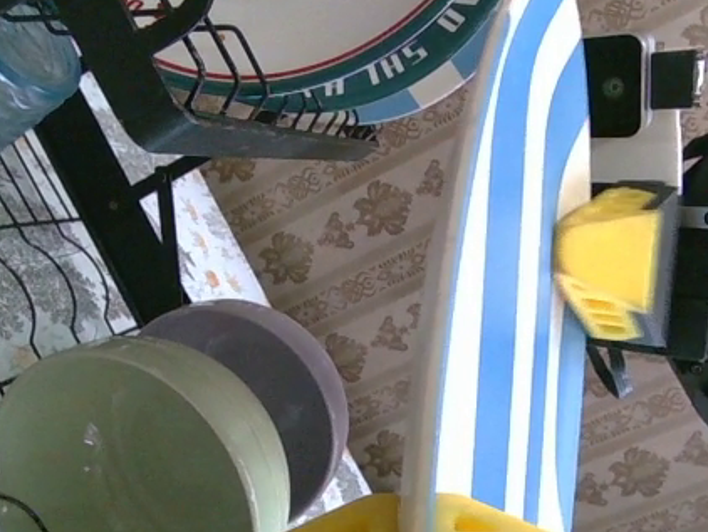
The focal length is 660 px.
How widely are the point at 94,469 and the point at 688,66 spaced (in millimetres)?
343

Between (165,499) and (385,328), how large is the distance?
0.473 metres

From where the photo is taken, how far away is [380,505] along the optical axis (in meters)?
0.085

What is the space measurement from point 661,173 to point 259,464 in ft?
0.703

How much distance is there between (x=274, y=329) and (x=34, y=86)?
0.181 m

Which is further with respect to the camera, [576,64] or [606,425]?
[606,425]

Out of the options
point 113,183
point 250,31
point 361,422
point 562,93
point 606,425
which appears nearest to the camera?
point 562,93

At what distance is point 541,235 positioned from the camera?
0.181 meters

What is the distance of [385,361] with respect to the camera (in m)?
0.808

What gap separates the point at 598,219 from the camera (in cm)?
20.0

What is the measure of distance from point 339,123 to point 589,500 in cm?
64.1

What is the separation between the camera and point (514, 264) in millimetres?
150

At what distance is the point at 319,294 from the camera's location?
0.815 meters

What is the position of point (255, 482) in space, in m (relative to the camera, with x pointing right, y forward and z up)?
(-0.042, 0.284, -0.094)

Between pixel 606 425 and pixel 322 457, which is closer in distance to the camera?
pixel 322 457

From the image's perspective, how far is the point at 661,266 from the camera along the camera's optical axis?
8.18 inches

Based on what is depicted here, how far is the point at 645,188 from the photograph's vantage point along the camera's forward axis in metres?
0.229

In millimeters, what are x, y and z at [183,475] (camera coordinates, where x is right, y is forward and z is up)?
(-88, 342, -109)

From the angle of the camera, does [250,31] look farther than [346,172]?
No

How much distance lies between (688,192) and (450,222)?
27.8cm

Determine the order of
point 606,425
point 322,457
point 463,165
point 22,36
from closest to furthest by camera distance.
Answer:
point 463,165 < point 22,36 < point 322,457 < point 606,425

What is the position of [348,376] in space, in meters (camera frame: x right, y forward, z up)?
(-0.007, 0.824, -0.140)

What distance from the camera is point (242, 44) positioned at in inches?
8.97
